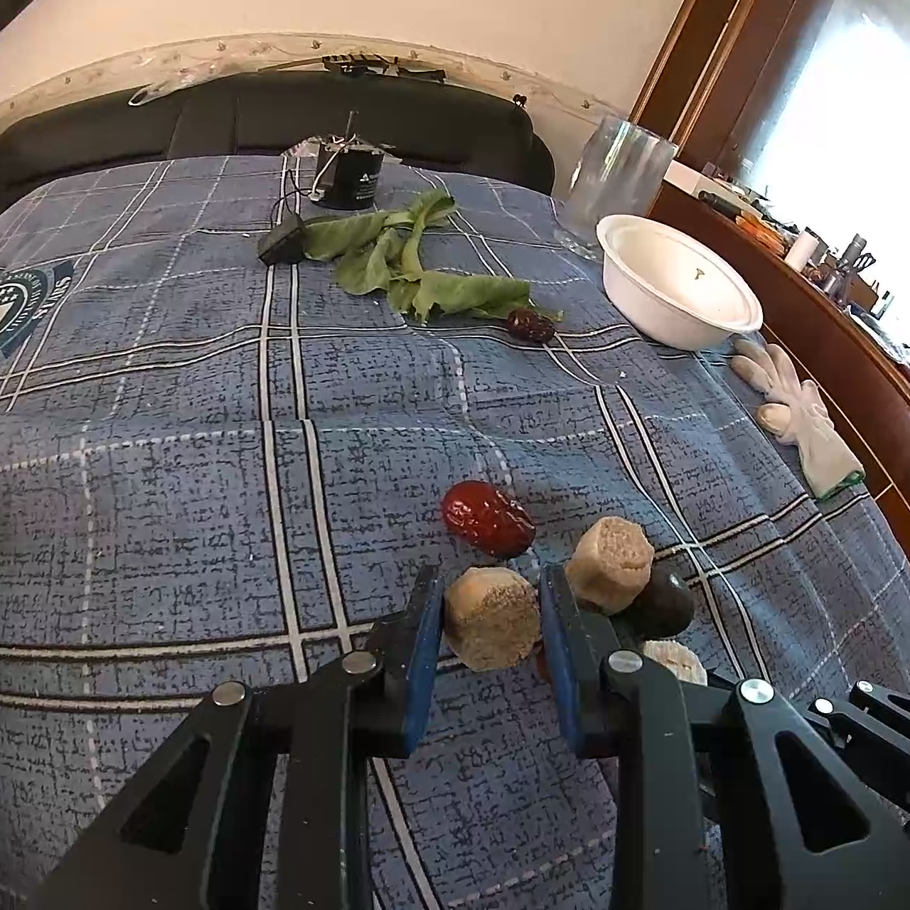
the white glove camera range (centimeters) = 26.4
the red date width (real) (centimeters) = 2.1
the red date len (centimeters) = 3.3
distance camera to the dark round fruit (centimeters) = 13.6
